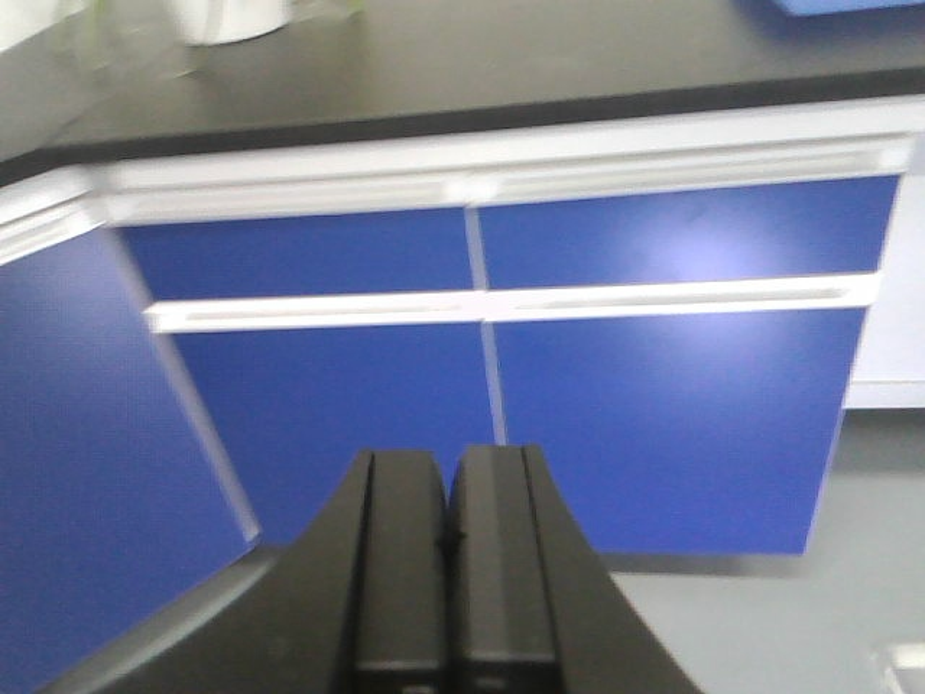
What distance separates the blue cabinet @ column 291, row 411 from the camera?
920 mm.
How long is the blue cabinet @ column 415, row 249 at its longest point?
368 mm.
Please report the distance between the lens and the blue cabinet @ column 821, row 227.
678 mm.
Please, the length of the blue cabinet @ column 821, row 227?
372 mm.
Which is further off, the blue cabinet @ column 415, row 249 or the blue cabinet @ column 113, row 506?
The blue cabinet @ column 113, row 506.
